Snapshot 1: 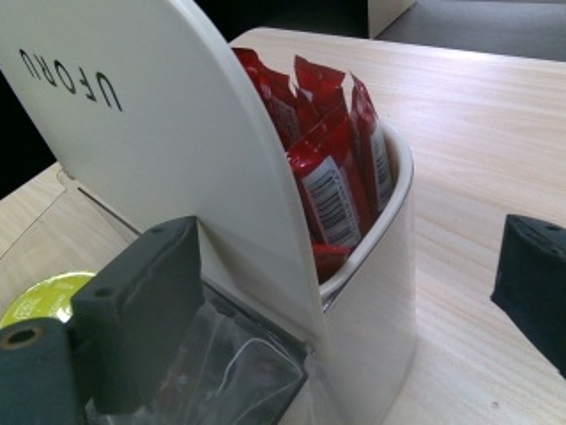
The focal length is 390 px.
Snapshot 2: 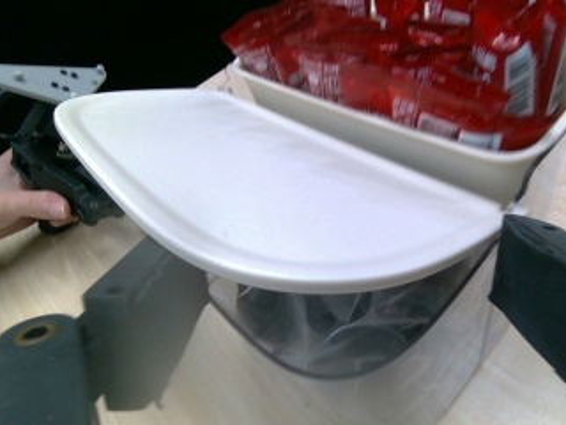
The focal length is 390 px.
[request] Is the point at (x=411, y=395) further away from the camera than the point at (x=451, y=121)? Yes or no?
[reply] Yes.
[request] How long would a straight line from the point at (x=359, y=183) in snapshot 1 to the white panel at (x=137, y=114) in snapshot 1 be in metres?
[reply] 0.066 metres.
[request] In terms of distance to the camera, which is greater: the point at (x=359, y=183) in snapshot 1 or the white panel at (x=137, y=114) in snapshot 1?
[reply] The point at (x=359, y=183) in snapshot 1.
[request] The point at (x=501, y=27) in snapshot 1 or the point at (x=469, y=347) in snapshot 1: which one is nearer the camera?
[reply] The point at (x=469, y=347) in snapshot 1.
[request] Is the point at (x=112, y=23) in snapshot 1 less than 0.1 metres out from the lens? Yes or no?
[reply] Yes.
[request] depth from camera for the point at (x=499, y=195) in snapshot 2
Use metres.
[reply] 0.106 metres.
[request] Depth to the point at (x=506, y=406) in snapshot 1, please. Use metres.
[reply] 0.179 metres.
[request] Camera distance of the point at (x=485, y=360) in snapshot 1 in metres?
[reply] 0.195 metres.
